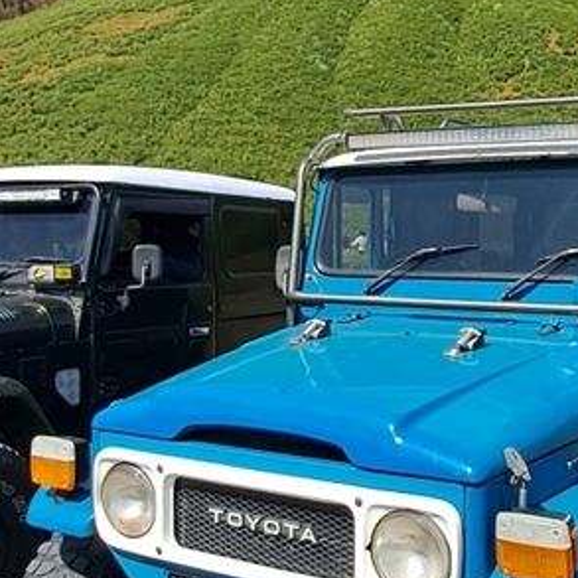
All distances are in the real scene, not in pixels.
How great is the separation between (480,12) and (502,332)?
3864cm

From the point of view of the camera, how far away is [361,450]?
8.49 ft

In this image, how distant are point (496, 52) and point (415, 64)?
3.16 metres

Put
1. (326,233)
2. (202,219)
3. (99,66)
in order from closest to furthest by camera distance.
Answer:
(326,233), (202,219), (99,66)

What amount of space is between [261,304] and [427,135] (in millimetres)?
3048

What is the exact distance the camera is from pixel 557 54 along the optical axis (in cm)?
3535

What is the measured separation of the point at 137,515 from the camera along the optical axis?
307 cm

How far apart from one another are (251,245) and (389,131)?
261 cm

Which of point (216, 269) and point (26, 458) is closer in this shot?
point (26, 458)

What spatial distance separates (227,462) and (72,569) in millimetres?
844

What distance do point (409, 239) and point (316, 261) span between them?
468mm

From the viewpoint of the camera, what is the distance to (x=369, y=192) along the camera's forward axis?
4178mm

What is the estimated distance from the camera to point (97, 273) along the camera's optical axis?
570 cm

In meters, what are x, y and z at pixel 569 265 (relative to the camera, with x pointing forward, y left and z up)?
(3.64, -1.03, 0.08)

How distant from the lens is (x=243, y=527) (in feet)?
9.34

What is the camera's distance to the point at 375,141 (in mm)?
4335

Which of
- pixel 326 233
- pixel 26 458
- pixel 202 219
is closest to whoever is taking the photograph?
pixel 326 233

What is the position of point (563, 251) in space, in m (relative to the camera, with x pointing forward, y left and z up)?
(3.65, -1.01, 0.14)

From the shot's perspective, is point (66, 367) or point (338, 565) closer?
point (338, 565)

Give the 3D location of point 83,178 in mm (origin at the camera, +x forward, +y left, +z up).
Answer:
(5777, 1129, 620)

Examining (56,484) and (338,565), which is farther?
(56,484)

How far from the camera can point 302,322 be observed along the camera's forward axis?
4.20 metres

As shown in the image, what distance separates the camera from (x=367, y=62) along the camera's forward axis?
35.9m
